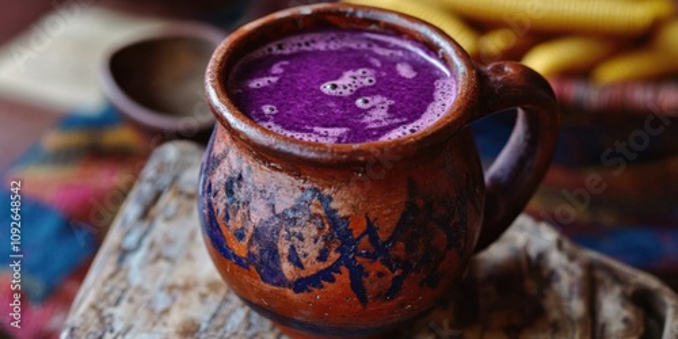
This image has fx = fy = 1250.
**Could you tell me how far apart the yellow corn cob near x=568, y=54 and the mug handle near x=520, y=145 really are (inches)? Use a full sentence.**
The straight-line distance between the yellow corn cob near x=568, y=54 and the mug handle near x=520, y=145 is 7.5 inches.

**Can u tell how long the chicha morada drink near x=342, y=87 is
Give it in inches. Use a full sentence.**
At its longest, the chicha morada drink near x=342, y=87 measures roughly 3.0 inches.

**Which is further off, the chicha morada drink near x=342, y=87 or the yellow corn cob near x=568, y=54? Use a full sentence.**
Of the chicha morada drink near x=342, y=87 and the yellow corn cob near x=568, y=54, the one farther from the camera is the yellow corn cob.

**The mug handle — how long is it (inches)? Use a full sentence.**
Along its longest axis, the mug handle measures 2.4 inches.

